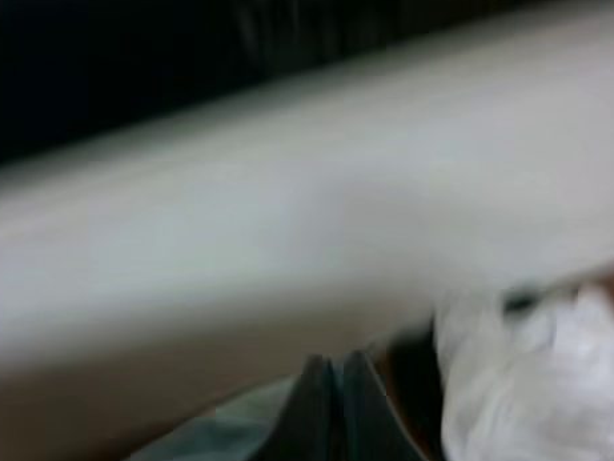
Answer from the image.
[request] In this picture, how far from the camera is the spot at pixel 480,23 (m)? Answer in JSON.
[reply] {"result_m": 0.396}
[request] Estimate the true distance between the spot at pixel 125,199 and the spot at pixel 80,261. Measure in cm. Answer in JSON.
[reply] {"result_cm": 8.0}
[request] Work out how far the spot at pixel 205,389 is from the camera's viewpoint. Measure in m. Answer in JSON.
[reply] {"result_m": 0.568}
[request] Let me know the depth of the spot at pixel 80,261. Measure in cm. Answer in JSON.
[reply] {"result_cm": 40.2}
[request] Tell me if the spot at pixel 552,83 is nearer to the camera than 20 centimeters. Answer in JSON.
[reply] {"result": false}
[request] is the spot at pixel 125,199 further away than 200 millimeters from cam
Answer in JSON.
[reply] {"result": true}
